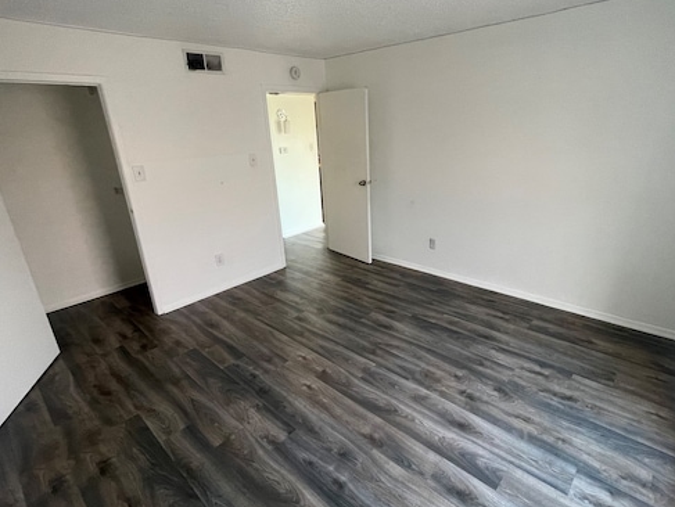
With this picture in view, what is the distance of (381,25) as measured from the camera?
2.75 metres

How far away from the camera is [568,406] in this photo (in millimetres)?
1977

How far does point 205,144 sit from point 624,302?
3796 mm

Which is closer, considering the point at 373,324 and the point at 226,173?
the point at 373,324

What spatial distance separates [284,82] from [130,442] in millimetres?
3462

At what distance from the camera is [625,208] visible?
245cm

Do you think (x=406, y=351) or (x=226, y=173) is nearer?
(x=406, y=351)

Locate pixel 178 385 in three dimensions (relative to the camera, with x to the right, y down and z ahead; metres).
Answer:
(-1.04, 0.87, 2.40)

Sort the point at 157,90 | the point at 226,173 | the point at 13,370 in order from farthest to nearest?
the point at 226,173, the point at 157,90, the point at 13,370

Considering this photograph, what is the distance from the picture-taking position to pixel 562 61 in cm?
250

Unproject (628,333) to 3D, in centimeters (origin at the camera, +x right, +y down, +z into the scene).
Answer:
(221, 60, 256)

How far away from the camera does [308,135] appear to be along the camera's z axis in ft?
18.3

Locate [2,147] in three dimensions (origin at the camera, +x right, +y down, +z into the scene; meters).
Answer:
(-2.84, -0.91, 3.13)

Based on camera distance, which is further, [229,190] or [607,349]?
[229,190]

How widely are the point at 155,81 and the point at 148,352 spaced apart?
219 cm

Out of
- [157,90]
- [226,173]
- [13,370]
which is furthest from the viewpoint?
[226,173]

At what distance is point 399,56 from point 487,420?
3.26 metres

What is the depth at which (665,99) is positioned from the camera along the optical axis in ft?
7.07

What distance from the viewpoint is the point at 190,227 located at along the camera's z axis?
135 inches

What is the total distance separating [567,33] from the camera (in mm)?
2433

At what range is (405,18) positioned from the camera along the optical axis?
8.46 feet

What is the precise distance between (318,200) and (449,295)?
3.25 metres

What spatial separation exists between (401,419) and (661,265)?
216 centimetres
